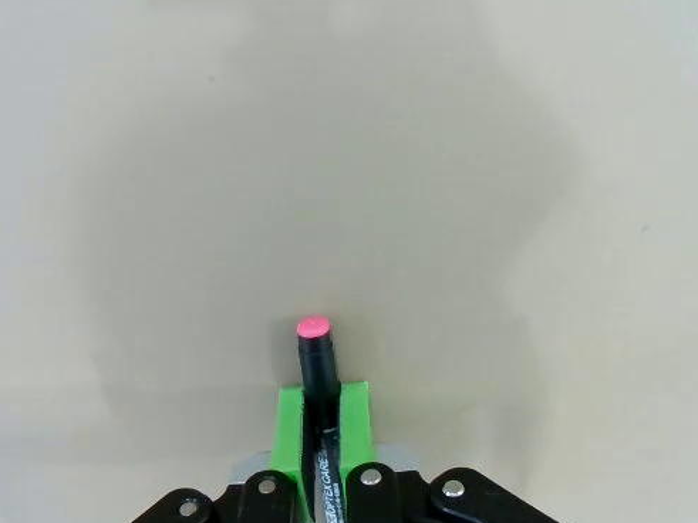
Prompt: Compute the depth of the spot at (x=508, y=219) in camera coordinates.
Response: About 138 millimeters.

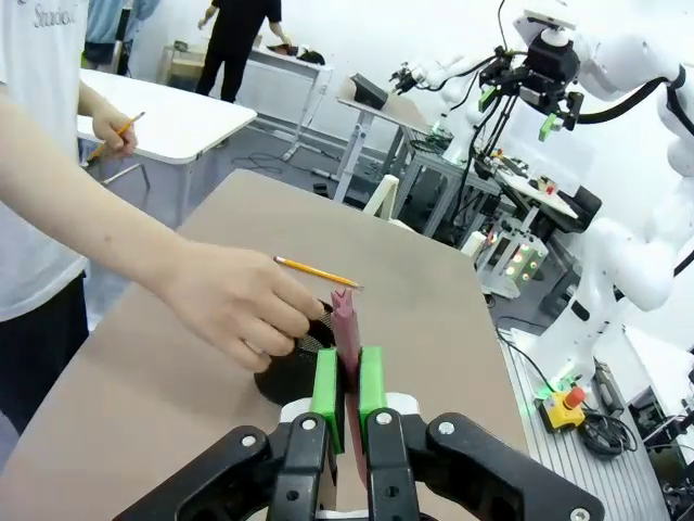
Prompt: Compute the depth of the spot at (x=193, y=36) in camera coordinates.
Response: About 3396 millimeters.

